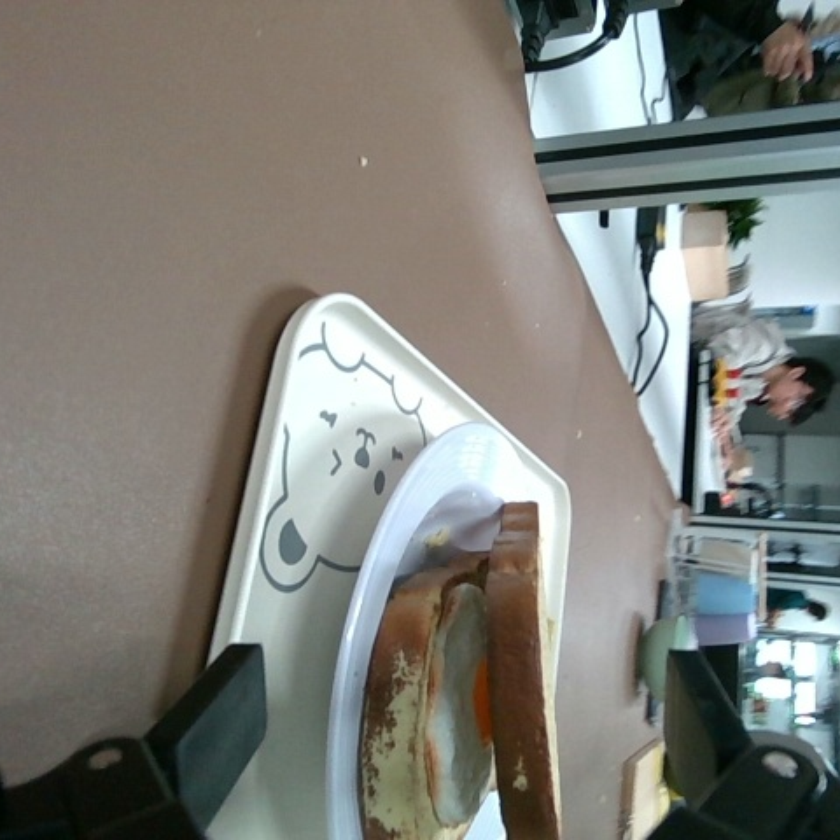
What advance is still needed to bring the fingertips level with the plate at pixel column 378, row 588? Give it in cm.
=> around 7.6 centimeters
Is the plate at pixel column 378, row 588 within 1.5 centimeters of the gripper's line of approach?
=> no
